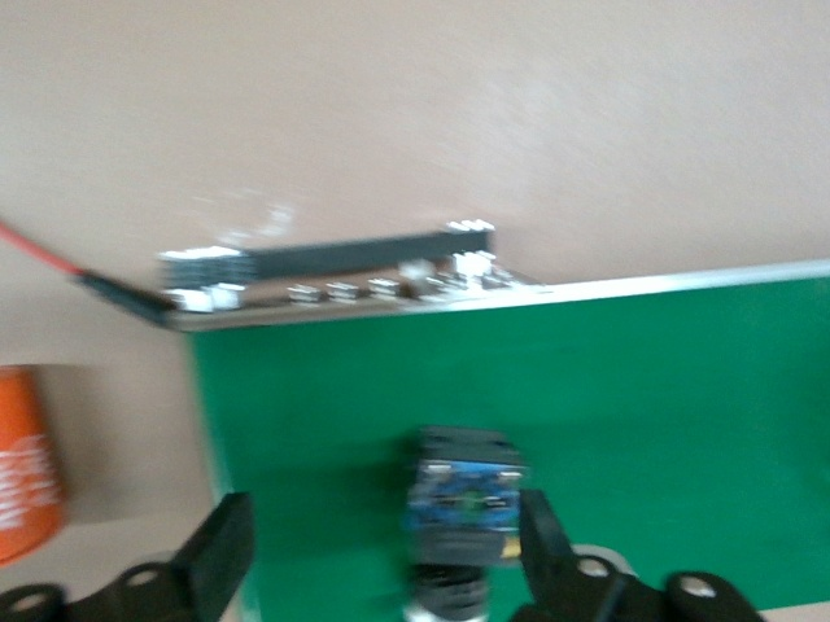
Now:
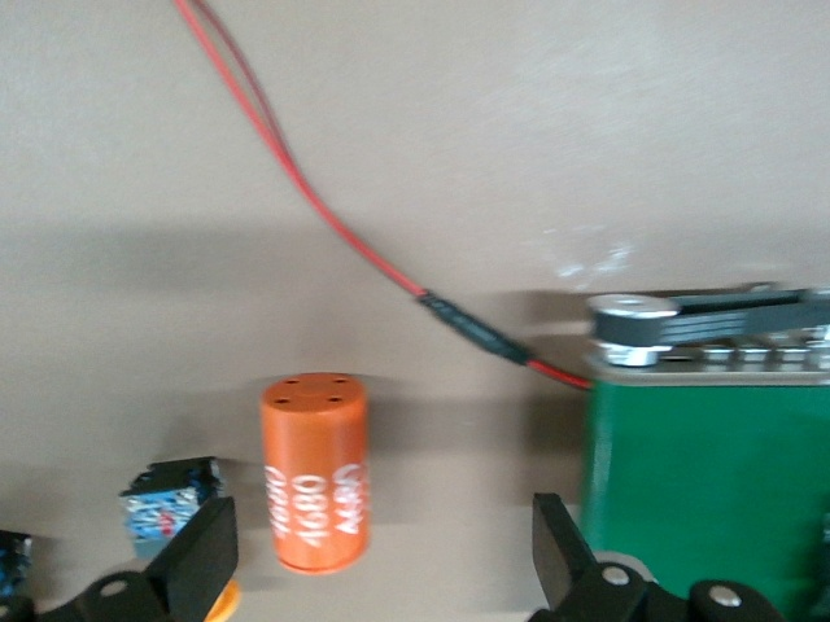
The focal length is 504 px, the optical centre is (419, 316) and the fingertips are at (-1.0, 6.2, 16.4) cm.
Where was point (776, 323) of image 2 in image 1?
[358, 258]
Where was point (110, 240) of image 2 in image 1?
out of view
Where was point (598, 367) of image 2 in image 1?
[172, 315]
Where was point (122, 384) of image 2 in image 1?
out of view
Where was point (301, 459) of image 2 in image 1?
out of view
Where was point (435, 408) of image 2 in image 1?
[129, 396]
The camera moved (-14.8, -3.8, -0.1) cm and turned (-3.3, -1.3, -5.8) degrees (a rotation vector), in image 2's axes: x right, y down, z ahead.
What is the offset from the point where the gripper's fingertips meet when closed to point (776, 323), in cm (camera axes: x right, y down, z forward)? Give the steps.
Match in image 1: (358, 258)
Lens distortion: small
Corrected for the turn = (358, 258) rotated by (3.3, 1.3, 5.8) degrees = (377, 223)
Parallax in x = 377 - 776 = -399 px
Pixels from centre = 377 - 419 = -42 px
Depth = (focal length * move right - pixels from centre * move ahead) / parallax = (504 * (-14.8) - (-42) * (-0.1)) / (-399) = (-7459.2 - 4.2) / (-399) = -7463.4 / (-399) = 18.7 cm
Right of the camera ~ 13.4 cm
Down from the camera ~ 0.2 cm
From the fingertips = (right, down, depth) - fingertips = (13.4, 0.2, 18.7) - (-1.0, 6.2, 16.4) = (14.4, -6.0, 2.3) cm
Between the fingers? no
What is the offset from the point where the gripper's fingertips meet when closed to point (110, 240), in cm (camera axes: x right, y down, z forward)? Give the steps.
Match in image 1: out of view, so can't triangulate
Estimated depth ~ 22.2 cm
Right of the camera = (x - centre x) * depth / focal length = (110 - 419) * 22.2 / 504 = -13.6 cm
Down from the camera = (y - centre y) * depth / focal length = (240 - 316) * 22.2 / 504 = -3.3 cm
From the fingertips = (right, down, depth) - fingertips = (-13.6, -3.3, 22.2) - (-1.0, 6.2, 16.4) = (-12.6, -9.5, 5.8) cm
Between the fingers? no
